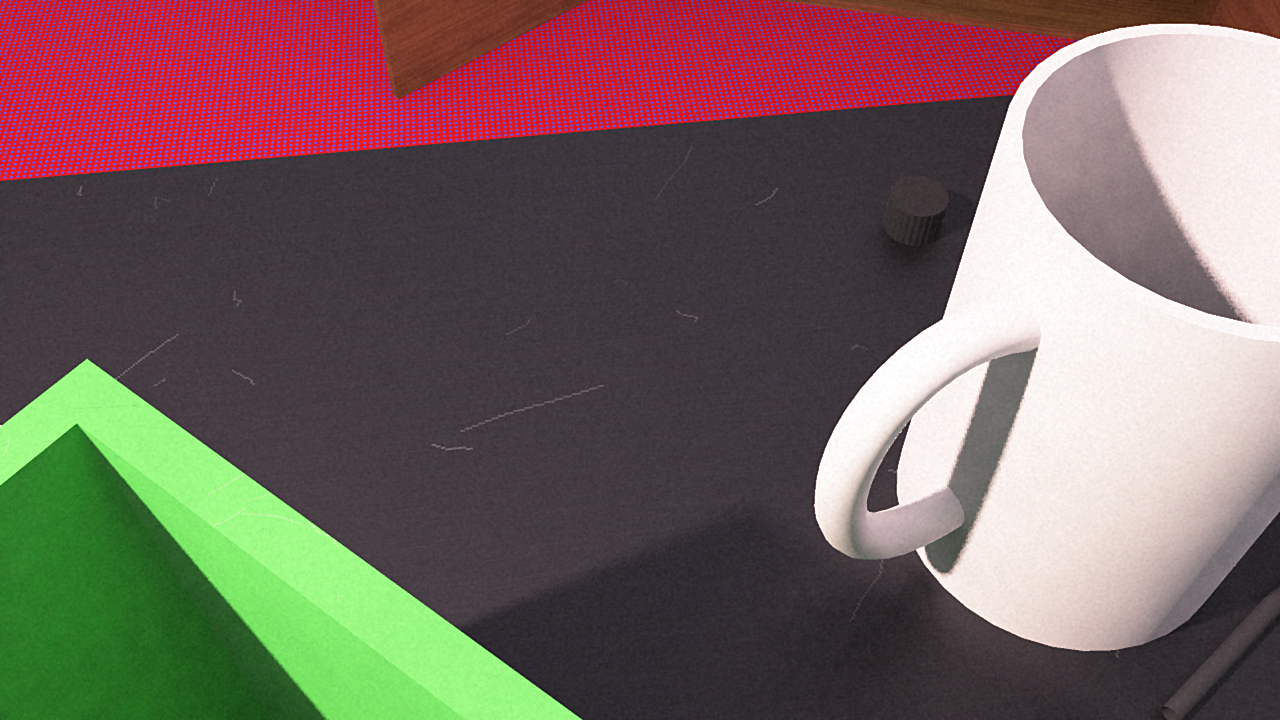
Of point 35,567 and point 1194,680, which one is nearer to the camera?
point 35,567

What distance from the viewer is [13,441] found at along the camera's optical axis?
0.517 feet

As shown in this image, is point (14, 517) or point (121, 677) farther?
point (121, 677)

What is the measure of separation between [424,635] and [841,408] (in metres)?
0.18

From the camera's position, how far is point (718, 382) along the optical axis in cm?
31.2

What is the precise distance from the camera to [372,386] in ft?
1.02

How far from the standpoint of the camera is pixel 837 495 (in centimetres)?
22.0

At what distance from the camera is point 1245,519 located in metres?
0.23

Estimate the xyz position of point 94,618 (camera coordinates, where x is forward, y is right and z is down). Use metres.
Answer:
(0.182, -0.083, 0.039)

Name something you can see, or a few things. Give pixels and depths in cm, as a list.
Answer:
- mug (1103,372): 19.9 cm

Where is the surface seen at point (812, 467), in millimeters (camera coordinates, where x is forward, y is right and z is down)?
(297, 43, 27)

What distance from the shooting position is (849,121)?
1.227 feet

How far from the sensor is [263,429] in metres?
0.30

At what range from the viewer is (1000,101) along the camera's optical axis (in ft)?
1.25

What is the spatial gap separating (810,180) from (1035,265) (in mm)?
164

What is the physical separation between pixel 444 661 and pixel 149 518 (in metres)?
0.06

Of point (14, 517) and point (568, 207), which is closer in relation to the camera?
point (14, 517)

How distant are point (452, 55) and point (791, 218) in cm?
152.4
